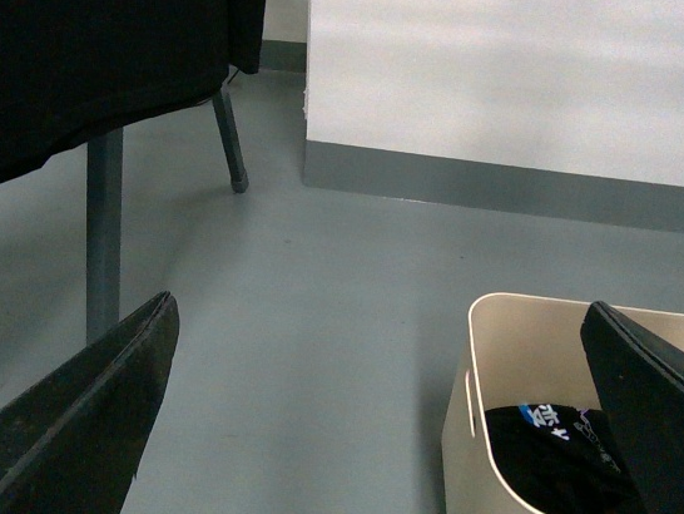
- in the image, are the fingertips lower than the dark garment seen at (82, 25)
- yes
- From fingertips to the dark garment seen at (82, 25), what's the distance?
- 36.6 centimeters
